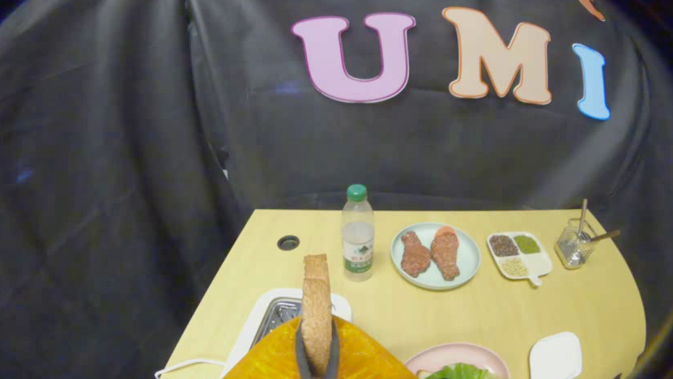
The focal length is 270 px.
Checking: how far is the pink plate at pixel column 444, row 355 from my camera right now? 31.7 cm
Need depth of the toaster at pixel column 282, row 312 from the camera. 30.1 cm
What's the distance to the pale blue plate at pixel column 464, row 256 from the camera position? 53.3 cm
Please compare the wooden table at pixel column 508, row 300 and the little divided dish at pixel column 519, row 256 and say which is nearer to the camera. The wooden table
How much farther away does point column 261, row 163 sit than point column 316, row 309? 70.2 cm
How much more distant from the viewpoint is point column 168, row 180 than point column 368, row 309? 18.8 cm
If I'm looking through this camera, how far away is point column 454, row 297? 44.3 cm
Roughly how far is the pink plate at pixel column 444, row 355 from the pale blue plate at pixel column 464, row 256 in the actual scene? 27.7 cm
